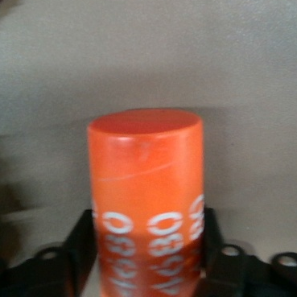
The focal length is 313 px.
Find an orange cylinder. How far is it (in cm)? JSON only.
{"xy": [145, 161], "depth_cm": 10.9}
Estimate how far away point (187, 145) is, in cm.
11.5
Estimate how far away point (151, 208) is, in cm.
11.2
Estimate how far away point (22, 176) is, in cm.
15.4
